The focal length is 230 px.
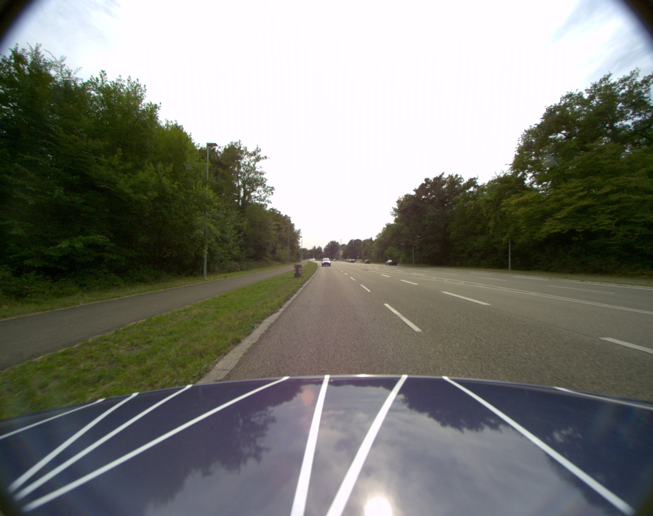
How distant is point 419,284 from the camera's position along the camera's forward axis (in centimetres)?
1479

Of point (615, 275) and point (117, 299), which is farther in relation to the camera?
point (615, 275)

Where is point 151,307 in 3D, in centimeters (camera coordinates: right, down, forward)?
(-577, 153, 752)

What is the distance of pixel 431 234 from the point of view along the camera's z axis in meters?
42.7

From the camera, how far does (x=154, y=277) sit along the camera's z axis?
39.0 ft

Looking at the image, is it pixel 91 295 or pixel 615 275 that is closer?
pixel 91 295

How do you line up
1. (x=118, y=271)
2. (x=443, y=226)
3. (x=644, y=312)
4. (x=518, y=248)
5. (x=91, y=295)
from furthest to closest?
(x=443, y=226), (x=518, y=248), (x=118, y=271), (x=91, y=295), (x=644, y=312)

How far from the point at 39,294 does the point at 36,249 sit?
2441 mm

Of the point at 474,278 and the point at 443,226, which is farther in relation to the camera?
the point at 443,226

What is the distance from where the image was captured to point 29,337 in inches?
184

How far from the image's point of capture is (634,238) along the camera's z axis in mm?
18263

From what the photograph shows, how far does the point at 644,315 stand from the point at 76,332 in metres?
14.7

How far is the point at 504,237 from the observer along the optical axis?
28247 millimetres

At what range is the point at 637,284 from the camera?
12.9 metres

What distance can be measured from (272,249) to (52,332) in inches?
1401

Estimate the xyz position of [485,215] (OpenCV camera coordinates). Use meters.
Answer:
(24.07, -6.88, 35.03)

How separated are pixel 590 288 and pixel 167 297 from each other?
20.9m

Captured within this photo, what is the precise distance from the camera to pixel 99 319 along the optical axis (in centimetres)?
603

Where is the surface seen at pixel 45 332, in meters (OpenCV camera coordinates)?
(-6.13, 1.57, 4.99)

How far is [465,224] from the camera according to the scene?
40198 mm

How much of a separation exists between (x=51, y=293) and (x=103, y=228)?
124 inches

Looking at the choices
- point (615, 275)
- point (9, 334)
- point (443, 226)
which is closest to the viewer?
point (9, 334)

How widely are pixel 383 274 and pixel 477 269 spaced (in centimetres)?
1621
